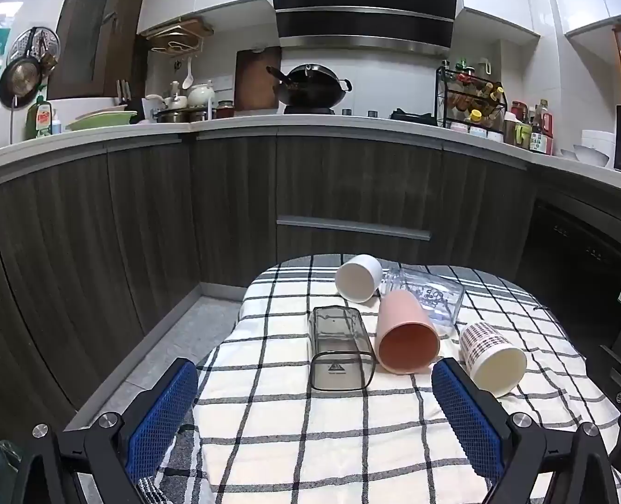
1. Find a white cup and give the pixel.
column 359, row 277
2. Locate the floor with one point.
column 169, row 335
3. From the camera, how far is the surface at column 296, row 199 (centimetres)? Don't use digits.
One hundred seven centimetres
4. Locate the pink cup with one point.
column 404, row 333
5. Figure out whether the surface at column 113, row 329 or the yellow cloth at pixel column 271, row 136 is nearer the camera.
Not in view
